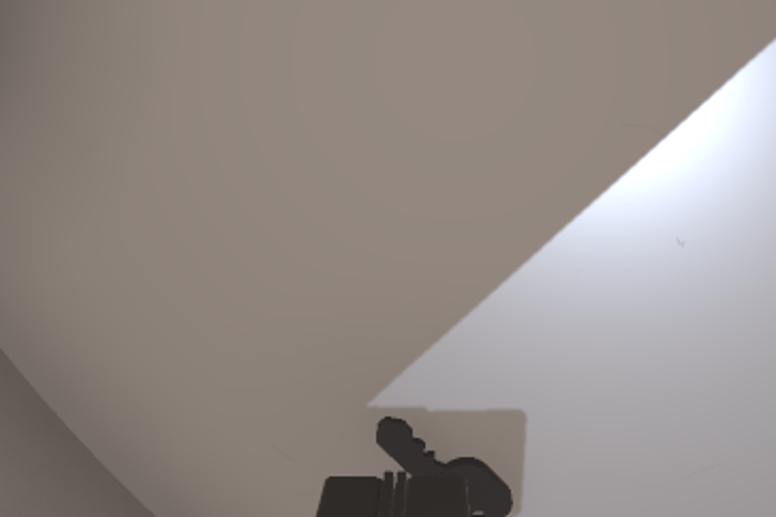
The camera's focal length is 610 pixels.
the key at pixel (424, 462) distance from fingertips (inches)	1
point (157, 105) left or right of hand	left
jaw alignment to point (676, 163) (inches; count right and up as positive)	(2, 2)
